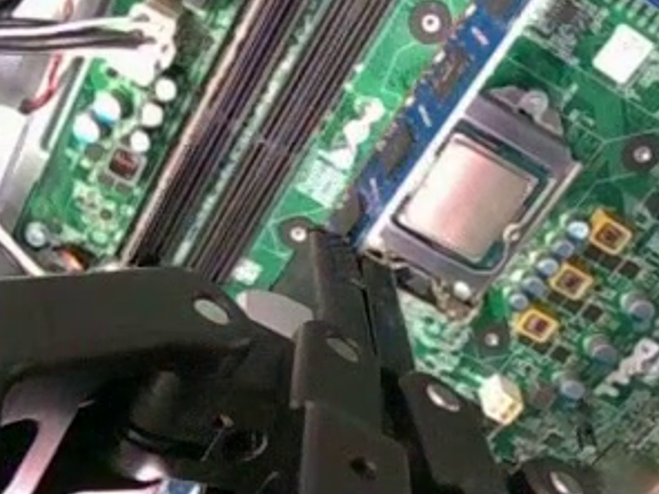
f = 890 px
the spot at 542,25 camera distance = 0.26 m.
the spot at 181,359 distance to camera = 0.11 m.
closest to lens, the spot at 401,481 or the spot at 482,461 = The spot at 401,481.
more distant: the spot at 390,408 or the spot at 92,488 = The spot at 390,408.
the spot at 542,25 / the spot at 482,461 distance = 0.17 m.
